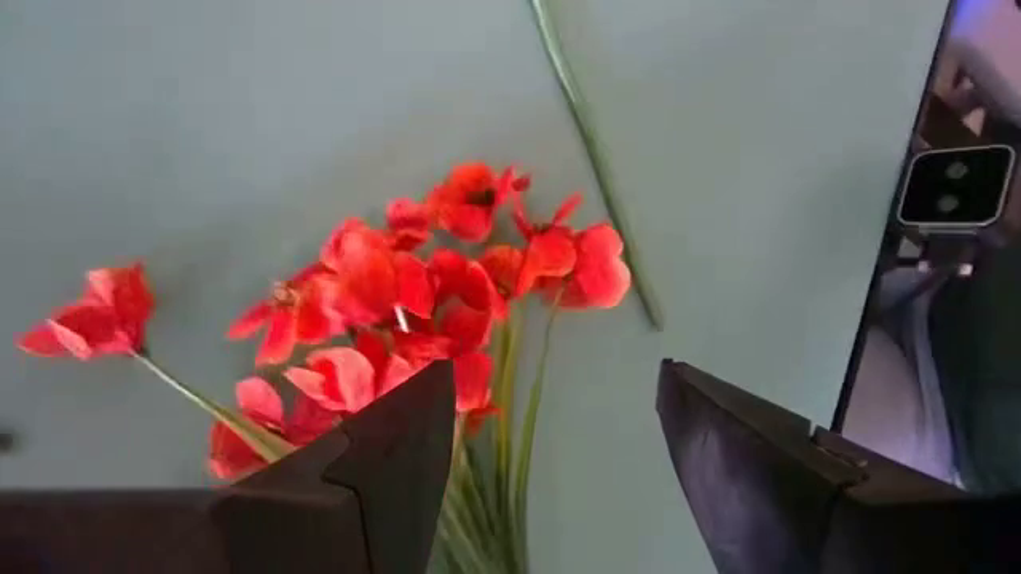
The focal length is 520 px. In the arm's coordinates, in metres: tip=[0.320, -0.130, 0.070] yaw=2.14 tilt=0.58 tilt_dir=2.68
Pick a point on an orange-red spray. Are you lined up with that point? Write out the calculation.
Orange-red spray: pixel (433, 303)
Where the gripper would land: (494, 357)
Gap right in the picture ≈ -0.018 m
Gap up in the picture ≈ 0.015 m
Picture right, in the arm's axes = (cos(yaw), sin(yaw)) = (cos(2.14), sin(2.14)) = (-0.539, 0.842)
Picture up, in the arm's axes = (-sin(yaw), cos(yaw)) = (-0.842, -0.539)
Move = gap right * picture right + gap up * picture up = -0.018 * (-0.539, 0.842) + 0.015 * (-0.842, -0.539) = (-0.003, -0.023) m
New position = tip + move = (0.320, -0.130) + (-0.003, -0.023) = (0.317, -0.153) m
Distance to move = sqrt((-0.003)^2 + (-0.023)^2) = 0.023 m
Lined up (within 0.02 m)? 0.023 >= 0.02, so no
